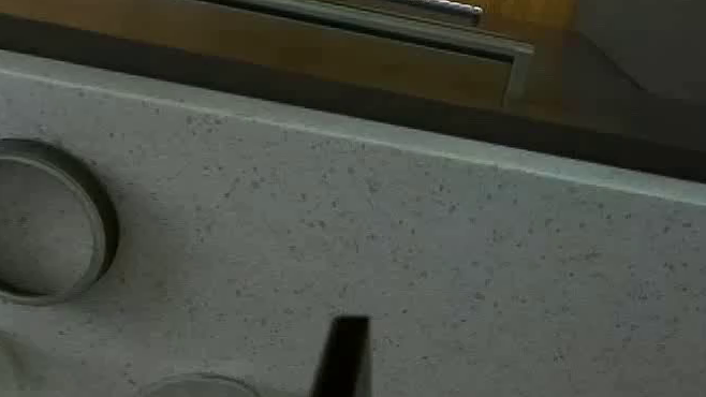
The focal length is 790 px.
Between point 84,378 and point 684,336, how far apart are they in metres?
0.343

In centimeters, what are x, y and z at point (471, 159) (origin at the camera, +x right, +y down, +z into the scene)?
(6.1, -2.0, 39.9)

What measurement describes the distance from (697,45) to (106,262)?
50.8cm

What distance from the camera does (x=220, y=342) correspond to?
1.467ft

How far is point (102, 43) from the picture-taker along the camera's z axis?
43.3 cm

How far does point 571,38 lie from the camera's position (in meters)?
1.099

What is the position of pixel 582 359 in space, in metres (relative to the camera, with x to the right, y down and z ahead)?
(0.130, 0.091, 0.431)

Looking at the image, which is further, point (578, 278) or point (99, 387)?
point (99, 387)

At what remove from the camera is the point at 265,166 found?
1.343ft

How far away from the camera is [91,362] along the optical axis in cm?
45.9

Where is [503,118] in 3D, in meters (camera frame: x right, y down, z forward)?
(0.082, -0.043, 0.424)

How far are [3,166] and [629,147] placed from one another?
0.326 metres

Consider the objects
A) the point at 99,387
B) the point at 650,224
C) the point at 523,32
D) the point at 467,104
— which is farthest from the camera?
the point at 523,32

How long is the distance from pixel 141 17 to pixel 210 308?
0.171 m

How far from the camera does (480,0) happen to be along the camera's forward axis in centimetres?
124.1

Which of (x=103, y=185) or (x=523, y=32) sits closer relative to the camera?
(x=103, y=185)

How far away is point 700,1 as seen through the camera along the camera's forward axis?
2.191 ft

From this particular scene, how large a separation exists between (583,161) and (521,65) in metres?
0.070

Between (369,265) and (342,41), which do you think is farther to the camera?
(342,41)

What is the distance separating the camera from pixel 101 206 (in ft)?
1.361

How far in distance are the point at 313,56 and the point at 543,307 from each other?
19.2cm

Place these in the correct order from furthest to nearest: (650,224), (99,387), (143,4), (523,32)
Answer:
(523,32) > (143,4) > (99,387) > (650,224)

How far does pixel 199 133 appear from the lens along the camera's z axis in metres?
0.406
